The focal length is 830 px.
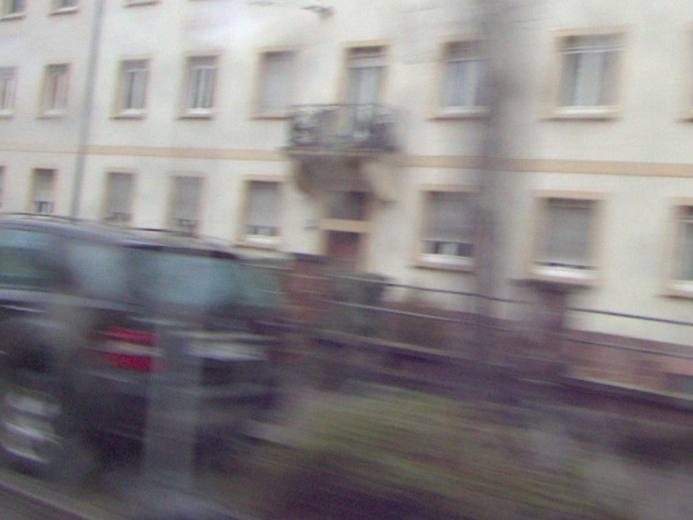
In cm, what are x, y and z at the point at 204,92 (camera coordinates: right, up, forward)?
(-355, 413, 2234)

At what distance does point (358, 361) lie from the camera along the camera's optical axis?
10509 millimetres

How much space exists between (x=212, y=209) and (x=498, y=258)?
56.0 ft

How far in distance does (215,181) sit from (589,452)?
48.9 ft

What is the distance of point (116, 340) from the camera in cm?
580

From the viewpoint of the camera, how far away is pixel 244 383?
634 cm

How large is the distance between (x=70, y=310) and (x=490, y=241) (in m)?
2.93

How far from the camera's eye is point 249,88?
69.1ft

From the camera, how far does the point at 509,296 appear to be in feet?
16.7

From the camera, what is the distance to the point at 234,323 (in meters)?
6.29

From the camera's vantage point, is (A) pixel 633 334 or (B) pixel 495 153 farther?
(A) pixel 633 334

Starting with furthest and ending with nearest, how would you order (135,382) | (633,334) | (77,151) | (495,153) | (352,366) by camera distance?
(77,151) → (633,334) → (352,366) → (135,382) → (495,153)

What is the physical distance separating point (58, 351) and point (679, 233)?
1118 centimetres

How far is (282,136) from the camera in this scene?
66.4 ft

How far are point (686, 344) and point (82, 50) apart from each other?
760 inches

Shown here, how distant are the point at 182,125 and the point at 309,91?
14.2 feet

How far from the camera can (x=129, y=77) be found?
2450 centimetres

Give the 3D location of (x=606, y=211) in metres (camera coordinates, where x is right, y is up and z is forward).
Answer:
(4.76, 0.87, 14.76)

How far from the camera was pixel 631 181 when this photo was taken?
47.7 feet

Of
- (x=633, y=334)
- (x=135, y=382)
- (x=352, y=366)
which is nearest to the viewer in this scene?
(x=135, y=382)

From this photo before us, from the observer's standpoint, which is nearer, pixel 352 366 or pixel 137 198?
pixel 352 366

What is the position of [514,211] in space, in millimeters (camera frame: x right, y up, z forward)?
(1051, 289, 5102)

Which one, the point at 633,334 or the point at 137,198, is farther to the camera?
the point at 137,198
